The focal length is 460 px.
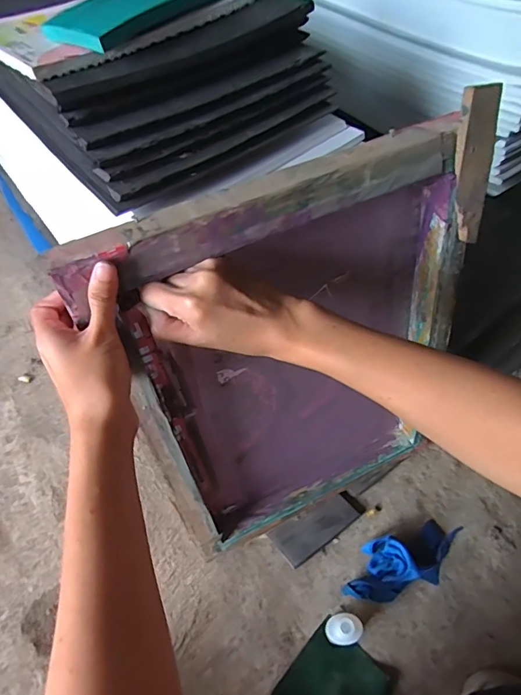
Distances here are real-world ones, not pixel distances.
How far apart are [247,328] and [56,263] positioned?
0.131 meters

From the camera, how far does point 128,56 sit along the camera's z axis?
1.403 feet

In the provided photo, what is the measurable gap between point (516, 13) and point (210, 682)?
934 millimetres

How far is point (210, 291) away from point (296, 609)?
47.1 cm

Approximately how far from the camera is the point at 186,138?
0.446m

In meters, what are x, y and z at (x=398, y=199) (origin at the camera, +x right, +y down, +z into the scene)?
(0.127, -0.137, 0.425)

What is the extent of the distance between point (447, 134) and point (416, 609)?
55.2 centimetres

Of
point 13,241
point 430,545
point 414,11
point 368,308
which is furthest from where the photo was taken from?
point 13,241

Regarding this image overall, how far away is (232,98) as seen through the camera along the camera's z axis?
1.514 feet

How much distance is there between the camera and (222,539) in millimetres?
588

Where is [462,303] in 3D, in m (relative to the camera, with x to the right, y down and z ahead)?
(0.329, -0.072, 0.749)

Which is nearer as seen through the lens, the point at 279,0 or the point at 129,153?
the point at 129,153

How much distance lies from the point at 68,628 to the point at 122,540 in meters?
0.046

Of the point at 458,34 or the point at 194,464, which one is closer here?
the point at 194,464

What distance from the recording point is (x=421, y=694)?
0.537 metres

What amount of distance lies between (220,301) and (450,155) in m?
0.234

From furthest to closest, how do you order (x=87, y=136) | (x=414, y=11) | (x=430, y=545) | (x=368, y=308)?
1. (x=414, y=11)
2. (x=430, y=545)
3. (x=368, y=308)
4. (x=87, y=136)

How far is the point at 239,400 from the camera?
496mm

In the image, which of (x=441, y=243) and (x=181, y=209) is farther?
(x=441, y=243)

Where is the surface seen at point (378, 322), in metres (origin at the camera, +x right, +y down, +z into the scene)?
(0.130, -0.028, 0.507)

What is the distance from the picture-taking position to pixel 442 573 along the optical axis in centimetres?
61.0

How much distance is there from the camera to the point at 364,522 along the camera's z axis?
0.642m

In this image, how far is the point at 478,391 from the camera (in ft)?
0.909
